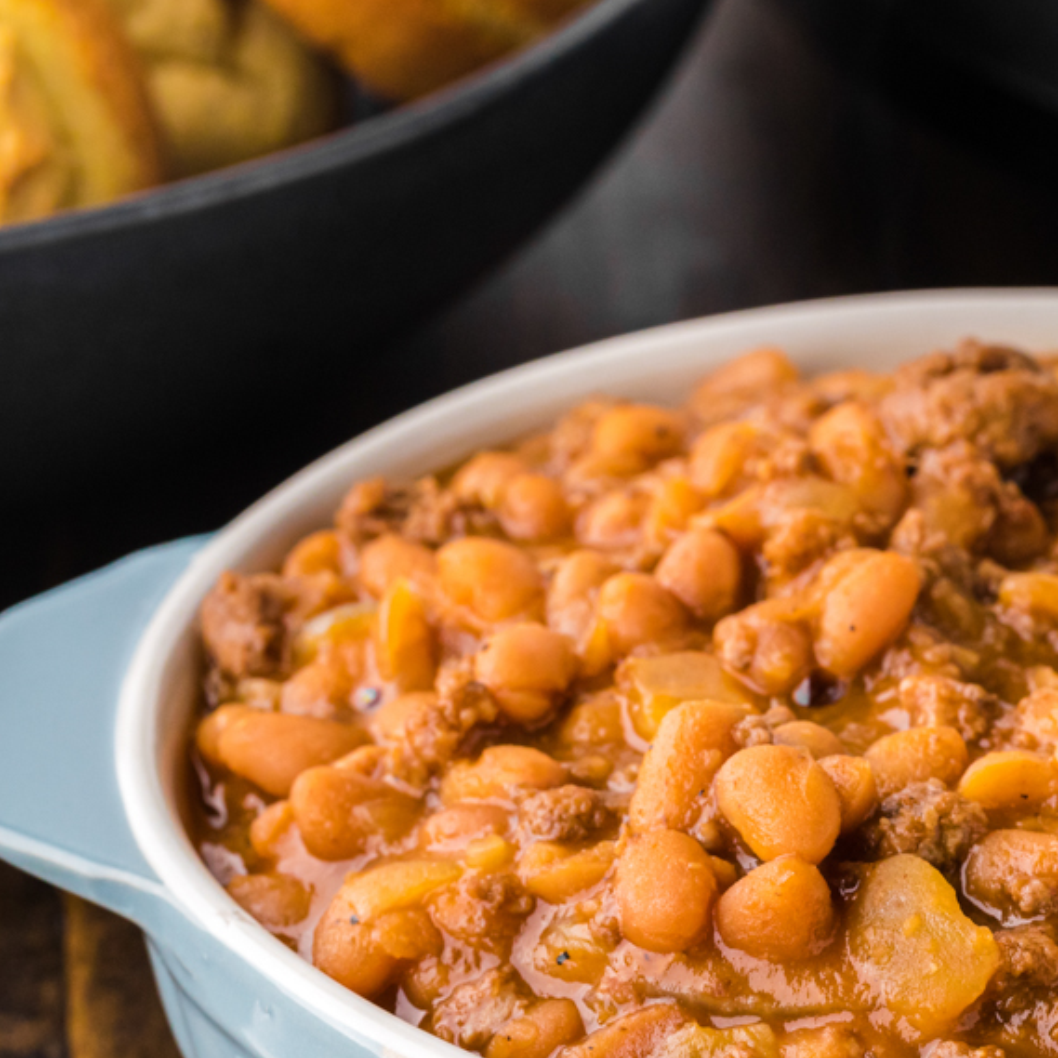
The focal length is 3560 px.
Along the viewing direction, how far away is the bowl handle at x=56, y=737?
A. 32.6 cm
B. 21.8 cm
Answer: A
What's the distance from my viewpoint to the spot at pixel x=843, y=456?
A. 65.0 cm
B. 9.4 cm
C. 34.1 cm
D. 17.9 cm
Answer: C
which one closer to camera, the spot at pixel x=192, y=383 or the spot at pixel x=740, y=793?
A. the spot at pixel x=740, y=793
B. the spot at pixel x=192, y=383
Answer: A
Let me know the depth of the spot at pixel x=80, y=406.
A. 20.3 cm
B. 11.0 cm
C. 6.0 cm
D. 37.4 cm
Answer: D
